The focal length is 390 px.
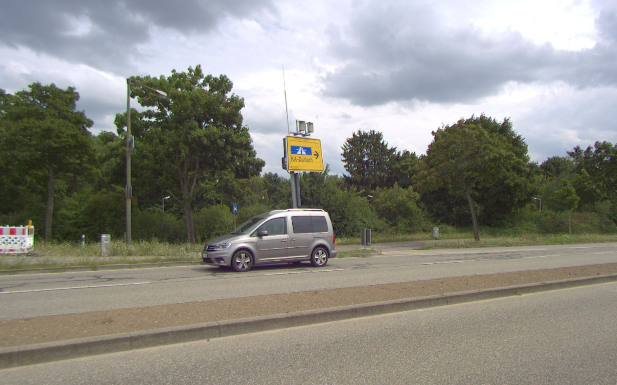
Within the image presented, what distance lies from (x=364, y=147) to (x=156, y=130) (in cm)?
4467

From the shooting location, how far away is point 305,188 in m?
30.5

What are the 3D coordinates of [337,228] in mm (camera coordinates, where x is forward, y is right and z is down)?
(12996, 943, 1178)

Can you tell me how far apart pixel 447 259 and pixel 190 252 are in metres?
9.11

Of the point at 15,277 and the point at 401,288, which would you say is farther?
the point at 15,277

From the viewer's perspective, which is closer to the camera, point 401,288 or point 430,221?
point 401,288

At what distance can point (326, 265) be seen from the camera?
454 inches

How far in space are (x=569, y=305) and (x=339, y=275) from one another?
4.67 metres

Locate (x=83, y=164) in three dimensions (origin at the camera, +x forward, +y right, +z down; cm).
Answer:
(3221, -1899, -225)

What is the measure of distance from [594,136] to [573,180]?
17.7 ft

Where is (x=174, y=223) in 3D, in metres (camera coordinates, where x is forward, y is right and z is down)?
(29.53, -10.33, 2.33)

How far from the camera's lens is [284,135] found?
628 inches

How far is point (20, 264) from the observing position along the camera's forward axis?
11004mm

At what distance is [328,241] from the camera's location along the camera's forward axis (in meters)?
12.7

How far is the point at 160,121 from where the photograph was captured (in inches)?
1047

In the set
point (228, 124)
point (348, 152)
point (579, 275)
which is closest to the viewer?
point (579, 275)

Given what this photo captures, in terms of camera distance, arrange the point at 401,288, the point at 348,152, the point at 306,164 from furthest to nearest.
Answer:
the point at 348,152 → the point at 306,164 → the point at 401,288

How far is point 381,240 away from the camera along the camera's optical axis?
2948cm

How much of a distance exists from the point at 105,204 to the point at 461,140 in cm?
2856

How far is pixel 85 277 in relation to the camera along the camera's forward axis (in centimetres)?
933

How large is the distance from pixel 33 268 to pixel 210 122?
14183 mm

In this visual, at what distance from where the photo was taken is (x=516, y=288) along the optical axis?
25.1 ft

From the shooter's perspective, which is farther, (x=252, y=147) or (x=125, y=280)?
(x=252, y=147)
